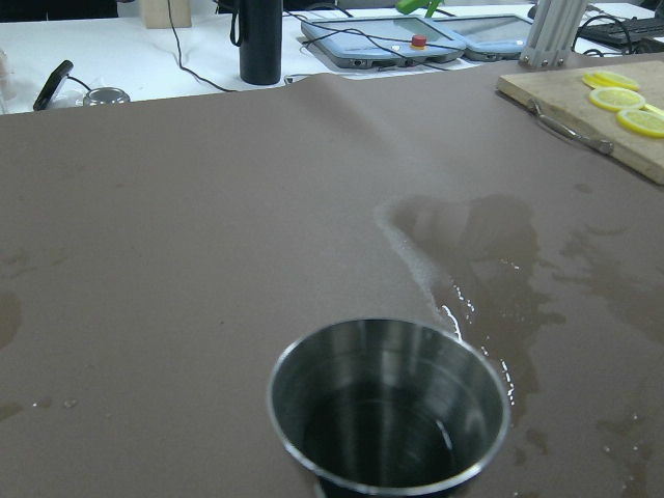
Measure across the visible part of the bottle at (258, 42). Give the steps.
True size ≈ 7.3 cm
Opposite edges: (237, 42), (281, 42)
Size in pixels = 281 - 237 = 44 px
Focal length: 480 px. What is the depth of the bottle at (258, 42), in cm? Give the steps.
Distance = focal length · true size / size in pixels = 480 · 7.3 / 44 = 79.6 cm
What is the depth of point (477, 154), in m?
0.472
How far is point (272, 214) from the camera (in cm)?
36.5
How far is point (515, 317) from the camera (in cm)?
30.4
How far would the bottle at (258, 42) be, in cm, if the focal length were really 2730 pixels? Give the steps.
Distance = focal length · true size / size in pixels = 2730 · 7.3 / 44 = 452.9 cm
